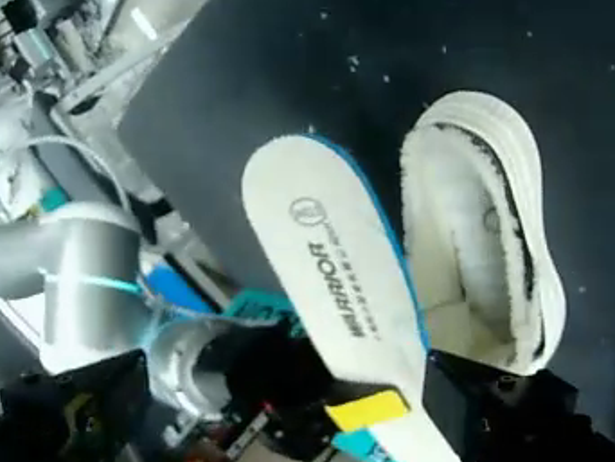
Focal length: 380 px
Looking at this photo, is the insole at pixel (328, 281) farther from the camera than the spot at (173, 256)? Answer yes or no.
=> no
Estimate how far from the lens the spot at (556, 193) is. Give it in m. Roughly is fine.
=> 0.21 meters
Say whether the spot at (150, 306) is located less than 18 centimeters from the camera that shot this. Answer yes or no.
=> no
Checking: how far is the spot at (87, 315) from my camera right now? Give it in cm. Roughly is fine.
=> 29 centimeters
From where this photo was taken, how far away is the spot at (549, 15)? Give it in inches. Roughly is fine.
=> 5 inches
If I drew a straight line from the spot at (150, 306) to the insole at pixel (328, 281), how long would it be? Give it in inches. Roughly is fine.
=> 11 inches
